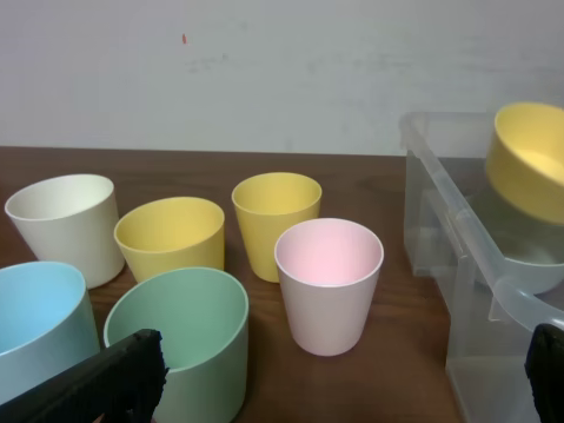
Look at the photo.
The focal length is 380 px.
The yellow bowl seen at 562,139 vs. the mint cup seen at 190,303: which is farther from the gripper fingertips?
yellow bowl
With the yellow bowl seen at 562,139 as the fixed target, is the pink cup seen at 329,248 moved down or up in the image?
up
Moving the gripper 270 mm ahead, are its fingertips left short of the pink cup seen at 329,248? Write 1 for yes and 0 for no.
0
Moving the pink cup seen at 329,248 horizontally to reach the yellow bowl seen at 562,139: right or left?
right
